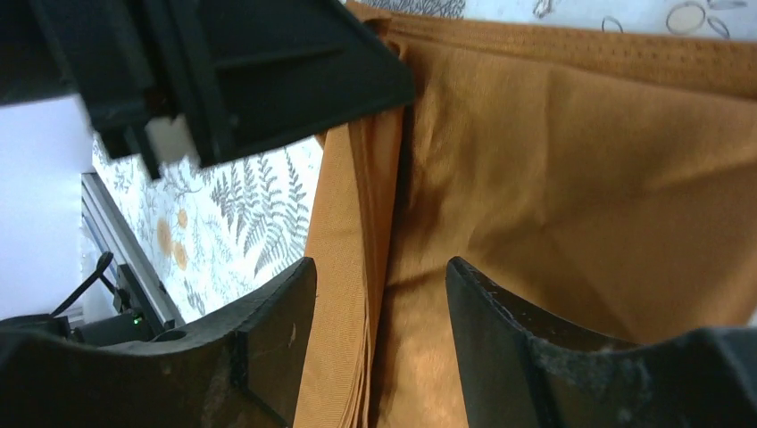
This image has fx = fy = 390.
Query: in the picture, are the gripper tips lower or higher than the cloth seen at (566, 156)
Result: lower
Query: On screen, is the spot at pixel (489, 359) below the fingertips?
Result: yes
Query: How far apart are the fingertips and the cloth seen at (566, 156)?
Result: 3.0 in
